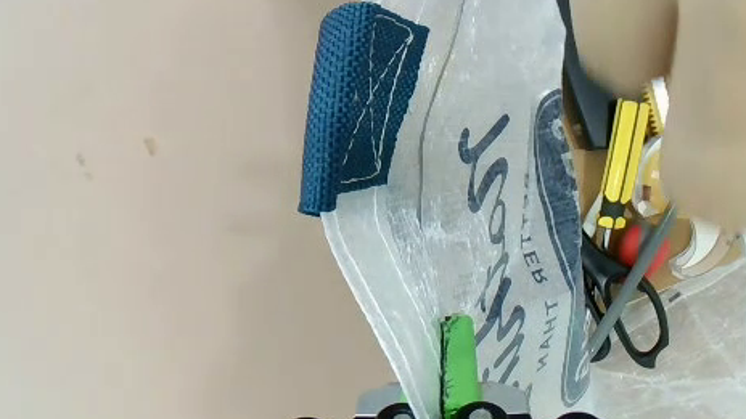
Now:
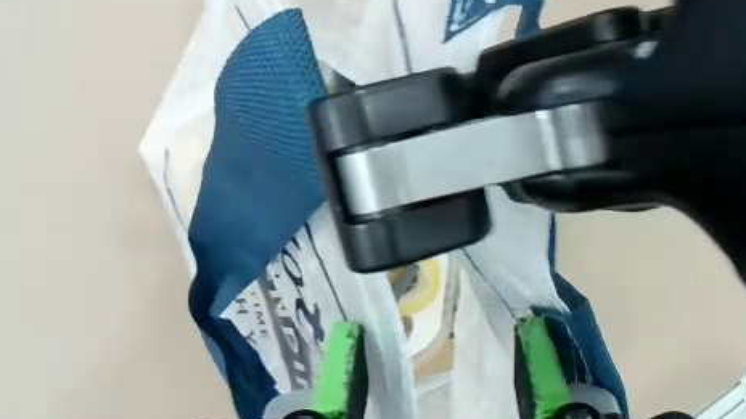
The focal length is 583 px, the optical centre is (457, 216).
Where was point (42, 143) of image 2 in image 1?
[284, 66]
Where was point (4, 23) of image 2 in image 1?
out of view
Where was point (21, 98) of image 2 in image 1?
[252, 24]
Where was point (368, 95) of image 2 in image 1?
moved
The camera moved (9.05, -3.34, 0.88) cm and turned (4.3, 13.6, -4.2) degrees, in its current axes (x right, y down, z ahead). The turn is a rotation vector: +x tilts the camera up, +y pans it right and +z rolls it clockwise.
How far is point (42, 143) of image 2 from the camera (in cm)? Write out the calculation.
Same point in image 1: (284, 66)
Lens distortion: too large to triangulate
Depth by eye ≈ 31.9 cm
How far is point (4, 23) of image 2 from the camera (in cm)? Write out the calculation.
Same point in image 1: out of view, so can't triangulate
Depth by eye ≈ 30.4 cm
